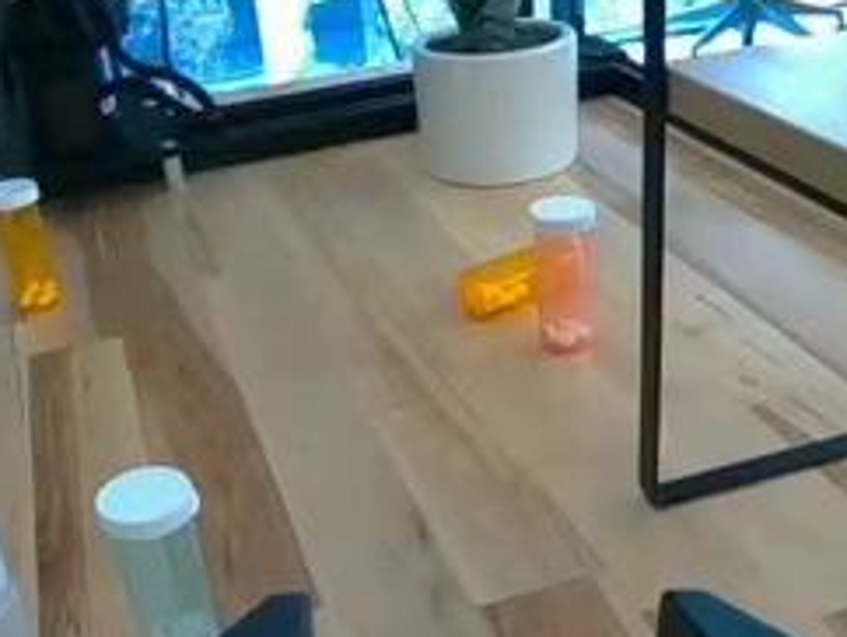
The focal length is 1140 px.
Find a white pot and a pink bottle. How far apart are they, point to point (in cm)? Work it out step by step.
White pot: pixel (495, 96), depth ≈ 63.9 cm
Pink bottle: pixel (565, 215), depth ≈ 45.6 cm
Gap in the image plane ≈ 10.4 cm
Depth gap = 63.9 − 45.6 = 18.3 cm
Straight-line distance = √(gap in the image plane² + depth gap²) = √(10.4² + 18.3²) = 21.0 cm
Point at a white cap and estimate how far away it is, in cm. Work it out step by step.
Pixel: (145, 505)
Edge pixels: (101, 515), (193, 492)
Size in pixels = √((193 − 101)² + (515 − 492)²) = 95 px
Physical size ≈ 2.6 cm
Distance = focal length × physical size ÷ size in pixels = 1140 × 2.6 ÷ 95 = 31.2 cm
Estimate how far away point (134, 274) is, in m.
0.602
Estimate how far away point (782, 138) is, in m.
0.265
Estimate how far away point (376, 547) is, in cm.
38.3
